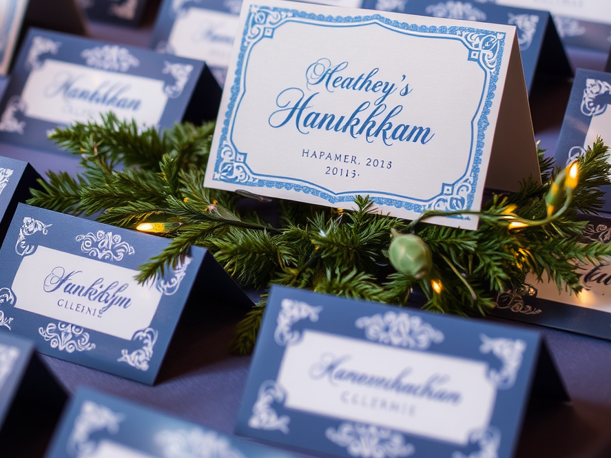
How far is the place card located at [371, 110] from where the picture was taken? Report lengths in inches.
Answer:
22.5
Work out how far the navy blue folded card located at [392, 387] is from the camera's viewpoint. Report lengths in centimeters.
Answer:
50.1
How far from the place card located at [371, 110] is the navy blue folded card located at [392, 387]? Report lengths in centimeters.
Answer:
11.3
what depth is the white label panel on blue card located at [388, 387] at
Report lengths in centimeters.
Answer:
50.1
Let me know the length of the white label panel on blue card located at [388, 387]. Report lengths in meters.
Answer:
0.069
